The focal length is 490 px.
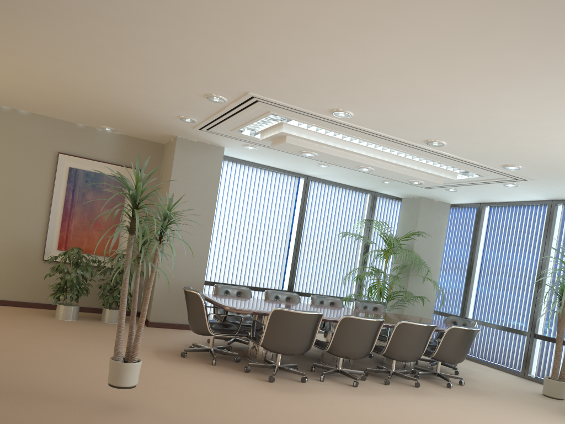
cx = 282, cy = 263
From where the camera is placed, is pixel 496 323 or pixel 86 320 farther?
pixel 496 323

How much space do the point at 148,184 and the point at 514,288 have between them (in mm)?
6759

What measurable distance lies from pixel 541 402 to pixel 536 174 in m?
3.09

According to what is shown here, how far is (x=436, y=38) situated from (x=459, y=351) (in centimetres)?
450

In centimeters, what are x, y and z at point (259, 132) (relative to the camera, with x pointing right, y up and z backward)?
(-32, 179, -665)

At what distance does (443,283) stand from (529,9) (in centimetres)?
802

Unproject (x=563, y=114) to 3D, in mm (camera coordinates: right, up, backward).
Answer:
(2495, 1324, -4318)

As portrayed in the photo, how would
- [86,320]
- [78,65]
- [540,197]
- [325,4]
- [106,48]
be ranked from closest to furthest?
[325,4]
[106,48]
[78,65]
[86,320]
[540,197]

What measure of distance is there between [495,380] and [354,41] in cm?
606

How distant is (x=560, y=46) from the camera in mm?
3163

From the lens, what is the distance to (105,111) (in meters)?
6.76

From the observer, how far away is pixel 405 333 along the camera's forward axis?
6.12m

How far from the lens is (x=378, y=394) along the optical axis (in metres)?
5.67

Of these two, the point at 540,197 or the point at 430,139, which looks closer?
the point at 430,139

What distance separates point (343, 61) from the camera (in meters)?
3.91

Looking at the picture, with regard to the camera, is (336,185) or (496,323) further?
(336,185)

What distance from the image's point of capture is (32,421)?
3441 mm

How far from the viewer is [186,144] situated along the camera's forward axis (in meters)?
7.71

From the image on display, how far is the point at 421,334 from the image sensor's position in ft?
20.2

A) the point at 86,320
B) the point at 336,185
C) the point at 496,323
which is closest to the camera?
the point at 86,320

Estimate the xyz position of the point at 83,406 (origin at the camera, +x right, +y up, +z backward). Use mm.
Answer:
(-1583, -1136, -3873)

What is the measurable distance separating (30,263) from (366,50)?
6.38 m

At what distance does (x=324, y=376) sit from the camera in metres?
5.90
